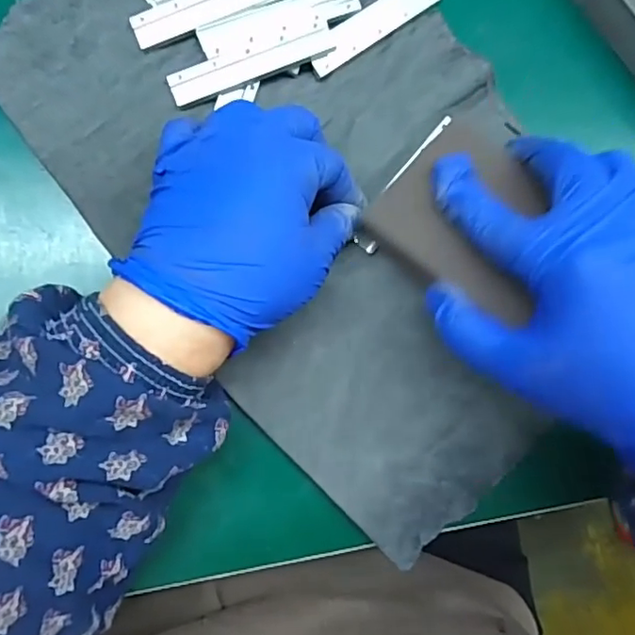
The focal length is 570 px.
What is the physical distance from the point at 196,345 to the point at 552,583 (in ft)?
4.127

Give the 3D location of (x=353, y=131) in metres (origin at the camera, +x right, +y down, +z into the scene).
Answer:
(0.018, -0.095, 0.290)

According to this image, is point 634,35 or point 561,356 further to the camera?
point 634,35

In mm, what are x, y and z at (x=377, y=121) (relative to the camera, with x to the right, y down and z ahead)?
(31, -101, 291)

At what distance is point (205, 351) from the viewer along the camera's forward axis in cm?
20.6

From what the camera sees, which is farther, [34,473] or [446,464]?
[446,464]

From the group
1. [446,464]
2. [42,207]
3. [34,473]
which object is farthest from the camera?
[446,464]

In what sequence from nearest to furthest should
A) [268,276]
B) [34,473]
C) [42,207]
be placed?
1. [34,473]
2. [268,276]
3. [42,207]

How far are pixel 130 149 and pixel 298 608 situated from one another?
0.803ft

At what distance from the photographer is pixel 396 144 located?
0.292 m

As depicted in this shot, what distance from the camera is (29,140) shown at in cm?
25.8

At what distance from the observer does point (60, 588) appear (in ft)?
0.648

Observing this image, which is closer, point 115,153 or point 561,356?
point 561,356

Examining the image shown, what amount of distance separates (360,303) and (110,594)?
17.1cm

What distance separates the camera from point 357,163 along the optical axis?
0.949 ft

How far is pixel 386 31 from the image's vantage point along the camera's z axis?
0.291 m

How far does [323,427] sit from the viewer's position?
0.281 meters

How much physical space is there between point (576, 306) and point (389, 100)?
14.8 centimetres

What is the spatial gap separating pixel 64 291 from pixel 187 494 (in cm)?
10.9

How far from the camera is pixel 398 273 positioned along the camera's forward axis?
28.9cm

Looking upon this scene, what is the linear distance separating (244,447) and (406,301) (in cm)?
10.8

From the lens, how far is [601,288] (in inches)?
8.03

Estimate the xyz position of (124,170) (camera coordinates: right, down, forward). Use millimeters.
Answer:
(-91, -69, 267)
